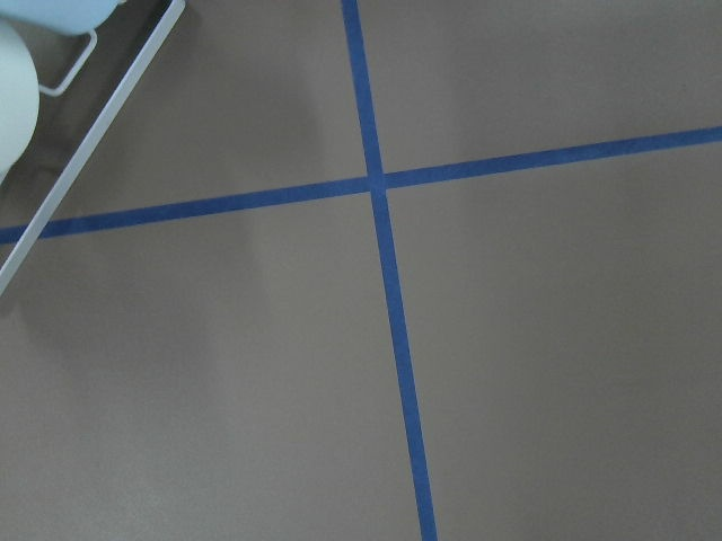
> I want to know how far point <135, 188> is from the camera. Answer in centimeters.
32.4 cm.
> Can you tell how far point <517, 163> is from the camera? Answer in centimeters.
33.3 cm.
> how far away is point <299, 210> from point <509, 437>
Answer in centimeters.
19.9 cm.
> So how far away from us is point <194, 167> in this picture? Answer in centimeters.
32.5 cm.
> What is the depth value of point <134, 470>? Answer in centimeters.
33.0 cm.
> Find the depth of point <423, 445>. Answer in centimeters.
33.7 cm.
